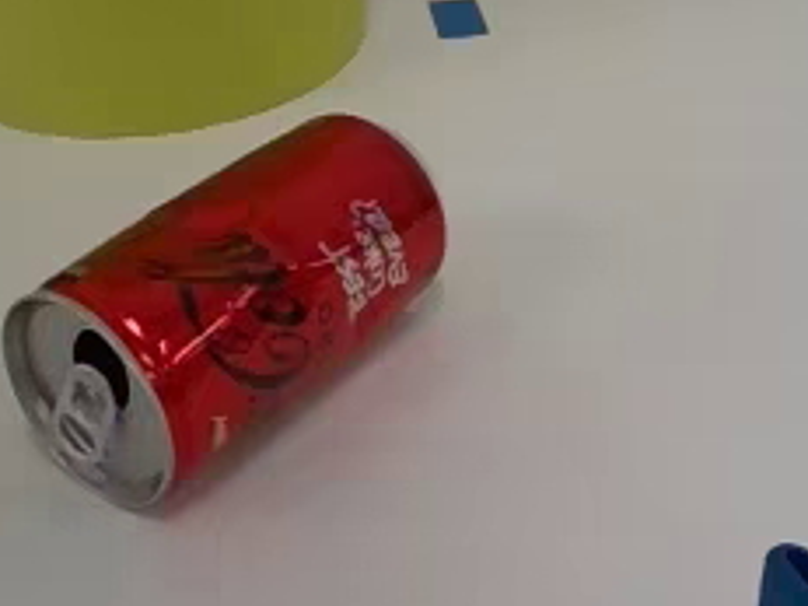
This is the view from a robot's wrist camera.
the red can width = 5.2 cm
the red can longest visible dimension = 11.0 cm
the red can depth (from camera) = 28.2 cm
